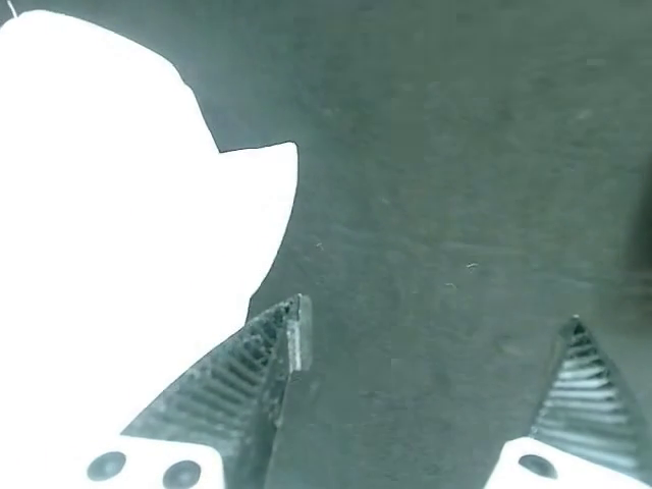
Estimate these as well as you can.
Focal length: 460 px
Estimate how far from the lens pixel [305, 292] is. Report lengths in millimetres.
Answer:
~196 millimetres
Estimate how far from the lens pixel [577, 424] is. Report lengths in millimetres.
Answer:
~85 millimetres
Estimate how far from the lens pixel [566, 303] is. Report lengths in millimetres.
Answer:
~192 millimetres
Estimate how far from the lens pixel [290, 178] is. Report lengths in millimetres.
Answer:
~182 millimetres
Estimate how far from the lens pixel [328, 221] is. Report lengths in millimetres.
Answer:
~187 millimetres
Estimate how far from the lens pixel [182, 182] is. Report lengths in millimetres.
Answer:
~170 millimetres
